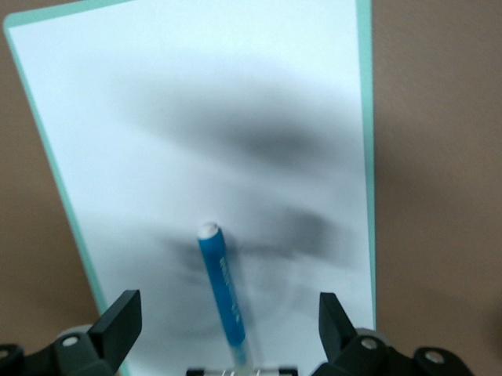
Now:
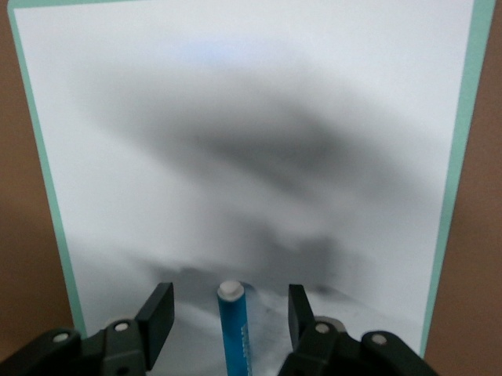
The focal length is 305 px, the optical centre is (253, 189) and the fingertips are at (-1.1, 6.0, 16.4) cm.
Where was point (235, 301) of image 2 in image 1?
[211, 238]
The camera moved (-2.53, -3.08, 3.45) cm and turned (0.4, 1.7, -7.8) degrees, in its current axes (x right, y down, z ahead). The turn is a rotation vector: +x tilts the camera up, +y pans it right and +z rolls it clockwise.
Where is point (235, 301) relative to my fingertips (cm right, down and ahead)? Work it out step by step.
Match in image 1: (211, 238)
Lens distortion: small
With the camera's turn undone = (211, 238) rotated by (-0.4, -1.7, 7.8) degrees = (195, 234)
Shift in y = 234 - 301 = -67 px
Pixels from centre = 234 - 189 = 45 px
Depth = (focal length · move down - pixels from centre · move ahead) / shift = (305 · (-3.08) - 45 · 3.45) / (-67) = (-939.4 - 155.25) / (-67) = -1094.65 / (-67) = 16.3 cm
Right of the camera = (x - centre x) · depth / focal length = (235 - 253) · 16.3 / 305 = -1.0 cm
Down from the camera = (y - centre y) · depth / focal length = (301 - 189) · 16.3 / 305 = 6.0 cm
Offset = (right, down, depth) - fingertips = (-1.0, 6.0, 16.3) - (-1.1, 6.0, 16.4) = (0.1, 0.0, -0.1) cm
Would closing now pinch that exact spot? yes
